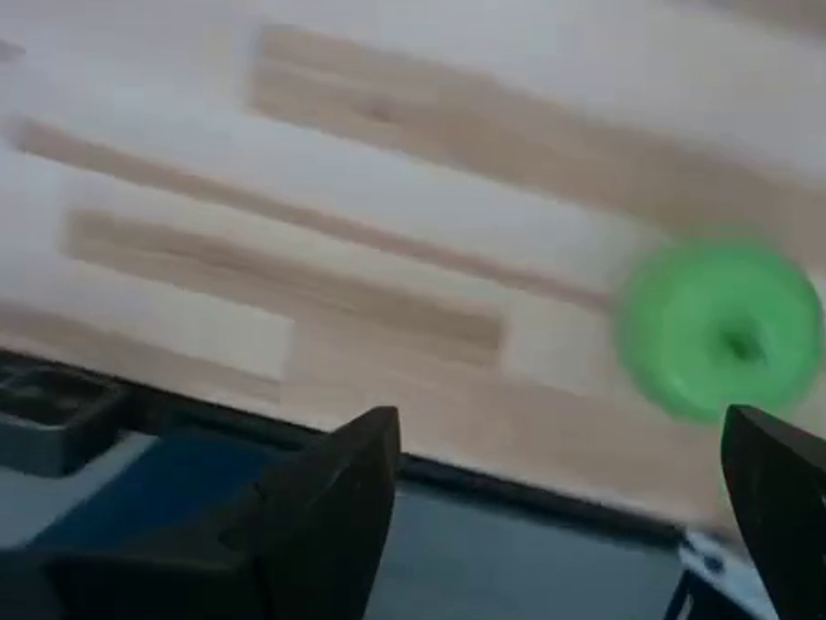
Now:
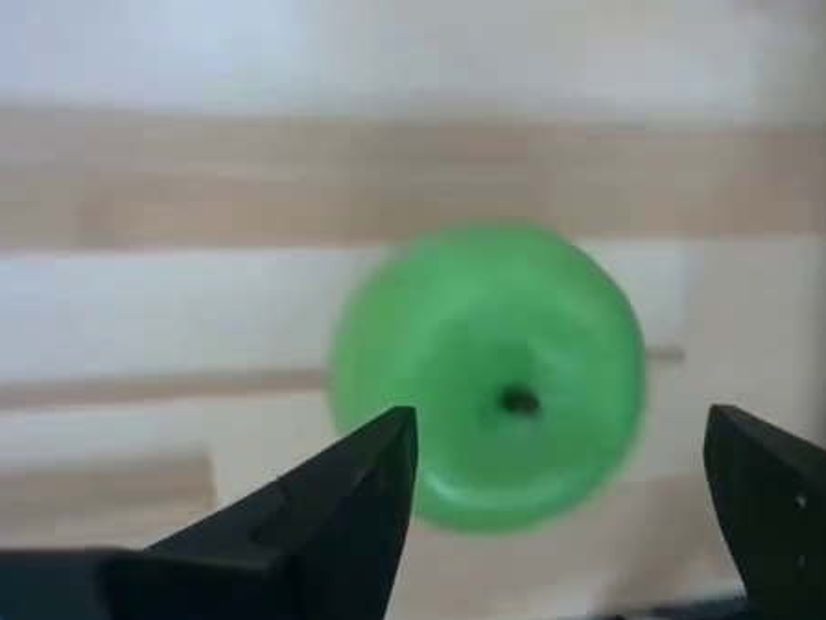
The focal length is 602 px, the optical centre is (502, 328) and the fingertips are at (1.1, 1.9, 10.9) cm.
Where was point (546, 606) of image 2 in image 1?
[674, 503]
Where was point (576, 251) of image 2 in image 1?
[799, 270]
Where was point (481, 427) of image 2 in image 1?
[710, 358]
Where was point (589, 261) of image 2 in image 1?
[805, 279]
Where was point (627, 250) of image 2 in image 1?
out of view
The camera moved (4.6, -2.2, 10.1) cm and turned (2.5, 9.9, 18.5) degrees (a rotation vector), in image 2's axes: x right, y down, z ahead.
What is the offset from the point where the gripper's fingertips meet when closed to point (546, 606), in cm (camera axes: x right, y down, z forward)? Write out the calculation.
In image 1: (674, 503)
Lens distortion: small
With the camera's turn undone = (674, 503) rotated by (-2.5, -9.9, -18.5) degrees = (618, 478)
Shift in y = 478 - 606 = -128 px
Pixels from centre = 478 - 328 = 150 px
Depth = (focal length · move down - pixels from centre · move ahead) / shift = (602 · (-2.2) - 150 · 10.1) / (-128) = (-1324.4 - 1515) / (-128) = -2839.4 / (-128) = 22.2 cm
Right of the camera = (x - centre x) · depth / focal length = (546 - 502) · 22.2 / 602 = 1.6 cm
Down from the camera = (y - centre y) · depth / focal length = (606 - 328) · 22.2 / 602 = 10.3 cm
From the fingertips = (right, down, depth) - fingertips = (1.6, 10.3, 22.2) - (1.1, 1.9, 10.9) = (0.5, 8.4, 11.3) cm
Between the fingers? no
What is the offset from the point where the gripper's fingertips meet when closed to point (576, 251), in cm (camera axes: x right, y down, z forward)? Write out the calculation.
In image 1: (799, 270)
Lens distortion: small
With the camera's turn undone = (799, 270) rotated by (-2.5, -9.9, -18.5) degrees = (652, 230)
Shift in x = 652 - 576 = 76 px
Pixels from centre = 652 - 502 = 150 px
Depth = (focal length · move right - pixels from centre · move ahead) / shift = (602 · 4.6 - 150 · 10.1) / 76 = (2769.2 - 1515) / 76 = 1254.2 / 76 = 16.5 cm
Right of the camera = (x - centre x) · depth / focal length = (576 - 502) · 16.5 / 602 = 2.0 cm
Down from the camera = (y - centre y) · depth / focal length = (251 - 328) · 16.5 / 602 = -2.1 cm
From the fingertips = (right, down, depth) - fingertips = (2.0, -2.1, 16.5) - (1.1, 1.9, 10.9) = (0.9, -4.0, 5.6) cm
Between the fingers? no
